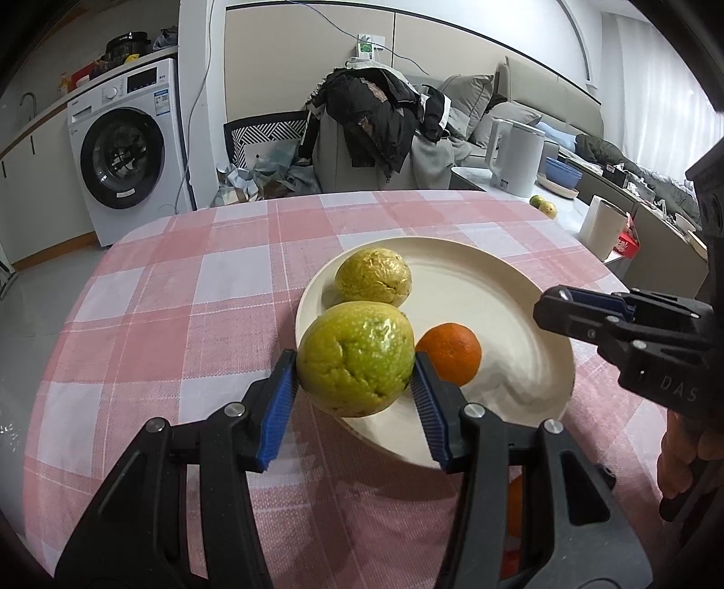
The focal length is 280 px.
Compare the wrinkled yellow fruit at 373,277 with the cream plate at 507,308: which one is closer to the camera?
the wrinkled yellow fruit

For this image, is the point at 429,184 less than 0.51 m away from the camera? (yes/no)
no

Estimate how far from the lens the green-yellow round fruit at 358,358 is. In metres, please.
0.097 m

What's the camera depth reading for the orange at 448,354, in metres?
0.143 m

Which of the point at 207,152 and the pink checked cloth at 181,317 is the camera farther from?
the point at 207,152

